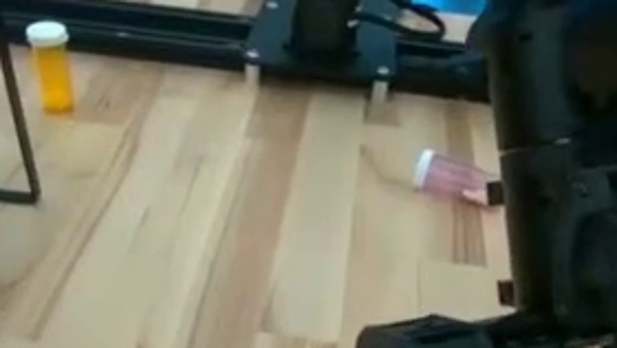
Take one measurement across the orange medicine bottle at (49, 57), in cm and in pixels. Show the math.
Real span ≈ 6.4 cm
Edges: (45, 20), (55, 110)
Apparent span = √((55 − 45)² + (110 − 20)²) = 91 px
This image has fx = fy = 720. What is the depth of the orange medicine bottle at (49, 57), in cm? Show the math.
Depth = focal length × real span ÷ apparent span = 720 × 6.4 ÷ 91 = 50.6 cm
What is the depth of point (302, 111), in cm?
57.1
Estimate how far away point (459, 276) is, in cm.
43.8
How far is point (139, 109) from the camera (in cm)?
55.2
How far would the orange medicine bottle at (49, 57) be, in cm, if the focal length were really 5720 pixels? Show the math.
Depth = focal length × real span ÷ apparent span = 5720 × 6.4 ÷ 91 = 402.3 cm
